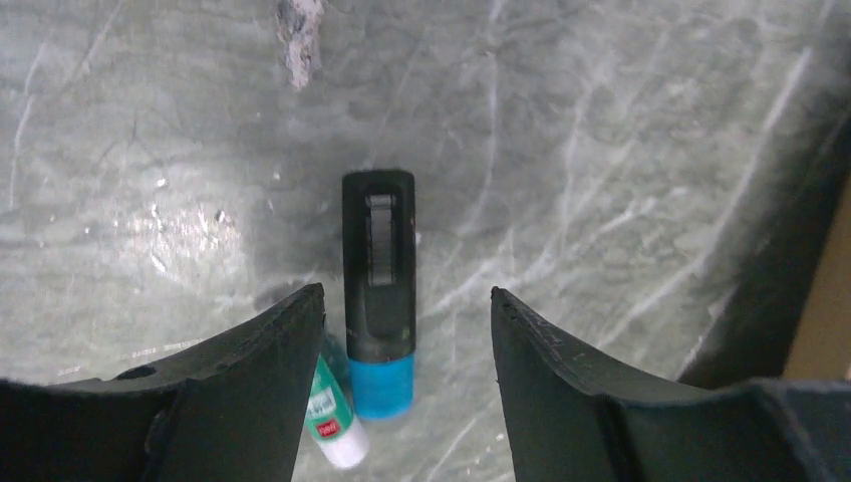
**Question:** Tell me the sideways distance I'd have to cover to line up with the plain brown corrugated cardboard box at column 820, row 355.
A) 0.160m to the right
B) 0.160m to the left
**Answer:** A) 0.160m to the right

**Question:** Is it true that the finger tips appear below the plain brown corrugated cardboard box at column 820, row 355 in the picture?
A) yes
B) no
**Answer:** B) no

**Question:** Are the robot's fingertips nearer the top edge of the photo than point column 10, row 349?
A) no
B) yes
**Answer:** B) yes

